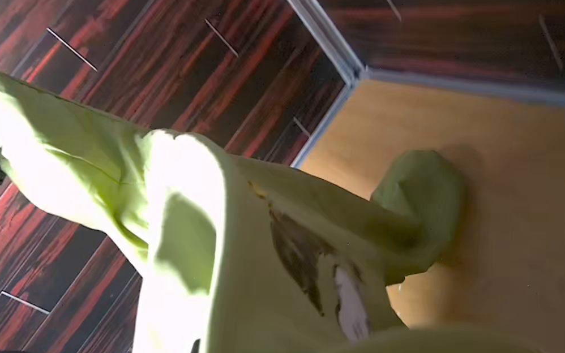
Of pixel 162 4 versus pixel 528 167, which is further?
pixel 162 4

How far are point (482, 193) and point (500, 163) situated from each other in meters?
0.055

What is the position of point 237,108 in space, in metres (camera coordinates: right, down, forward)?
(-0.112, -0.154, 0.899)

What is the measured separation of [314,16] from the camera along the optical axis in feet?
2.974

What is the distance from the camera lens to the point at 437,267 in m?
0.648

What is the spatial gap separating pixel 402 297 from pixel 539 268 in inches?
7.00

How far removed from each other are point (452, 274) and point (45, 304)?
2.562ft

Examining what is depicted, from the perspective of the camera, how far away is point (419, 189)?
667 millimetres

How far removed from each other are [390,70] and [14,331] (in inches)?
39.91

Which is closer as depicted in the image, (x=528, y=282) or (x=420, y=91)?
(x=528, y=282)

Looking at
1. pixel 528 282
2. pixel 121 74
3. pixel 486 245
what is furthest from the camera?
pixel 121 74

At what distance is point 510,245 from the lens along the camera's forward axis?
607 mm

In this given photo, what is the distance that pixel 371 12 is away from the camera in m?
0.797

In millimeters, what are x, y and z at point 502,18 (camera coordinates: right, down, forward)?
(322, -227, 625)

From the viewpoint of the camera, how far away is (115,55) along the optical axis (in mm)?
701

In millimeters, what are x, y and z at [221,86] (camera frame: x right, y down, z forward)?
(-145, -197, 857)

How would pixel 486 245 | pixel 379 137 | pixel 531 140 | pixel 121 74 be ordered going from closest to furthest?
pixel 486 245 → pixel 531 140 → pixel 121 74 → pixel 379 137

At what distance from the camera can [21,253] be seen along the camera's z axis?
0.710 metres

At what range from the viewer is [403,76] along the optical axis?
0.908 metres

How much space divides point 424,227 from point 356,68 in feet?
1.638

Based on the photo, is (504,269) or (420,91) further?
(420,91)

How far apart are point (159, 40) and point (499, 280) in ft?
2.255

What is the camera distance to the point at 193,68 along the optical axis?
0.806 metres
